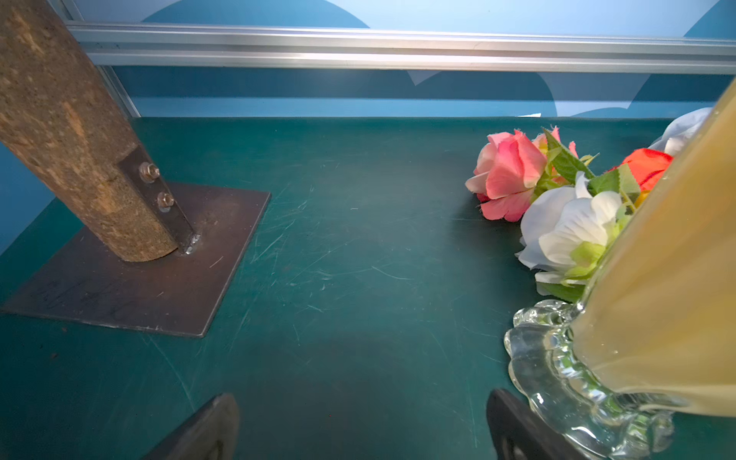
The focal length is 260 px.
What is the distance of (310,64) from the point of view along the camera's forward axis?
30.2 centimetres

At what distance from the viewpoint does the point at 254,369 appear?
0.158 metres

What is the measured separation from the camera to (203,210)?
0.229 m

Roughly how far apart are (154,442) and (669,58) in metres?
0.660

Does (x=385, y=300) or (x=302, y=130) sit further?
(x=302, y=130)

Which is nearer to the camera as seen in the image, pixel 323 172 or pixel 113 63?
pixel 323 172

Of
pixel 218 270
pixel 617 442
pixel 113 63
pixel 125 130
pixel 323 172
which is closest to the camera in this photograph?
pixel 617 442

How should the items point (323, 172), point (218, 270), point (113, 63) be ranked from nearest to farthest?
point (218, 270) < point (323, 172) < point (113, 63)

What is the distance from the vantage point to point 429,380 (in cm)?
15.9

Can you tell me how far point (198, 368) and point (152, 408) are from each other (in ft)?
0.089

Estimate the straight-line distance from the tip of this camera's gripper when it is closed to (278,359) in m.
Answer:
0.087

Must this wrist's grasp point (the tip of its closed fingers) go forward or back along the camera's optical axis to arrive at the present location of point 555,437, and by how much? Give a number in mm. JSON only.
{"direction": "back", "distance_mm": 26}

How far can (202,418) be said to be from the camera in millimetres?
77

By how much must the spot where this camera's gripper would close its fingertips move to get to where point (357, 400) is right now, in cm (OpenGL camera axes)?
(-0.4, -3.5, -5.6)

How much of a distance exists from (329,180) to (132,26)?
0.266 meters

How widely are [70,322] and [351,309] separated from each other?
18.6cm

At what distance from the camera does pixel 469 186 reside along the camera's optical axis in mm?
262

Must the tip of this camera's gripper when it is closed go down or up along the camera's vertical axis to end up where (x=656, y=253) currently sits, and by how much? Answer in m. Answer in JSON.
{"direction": "up", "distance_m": 0.047}

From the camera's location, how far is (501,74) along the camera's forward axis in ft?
1.195

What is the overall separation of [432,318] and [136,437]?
183 millimetres

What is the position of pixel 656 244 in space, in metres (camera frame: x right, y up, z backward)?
(0.116, 0.000, -0.102)

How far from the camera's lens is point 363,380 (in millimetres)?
157

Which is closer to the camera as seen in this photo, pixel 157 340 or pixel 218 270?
pixel 157 340

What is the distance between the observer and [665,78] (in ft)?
1.277

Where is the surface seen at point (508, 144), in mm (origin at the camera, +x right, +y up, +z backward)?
(130, 83, -230)

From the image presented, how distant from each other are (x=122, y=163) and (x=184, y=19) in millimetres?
266

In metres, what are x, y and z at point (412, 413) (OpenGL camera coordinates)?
(0.028, -0.090, -0.148)
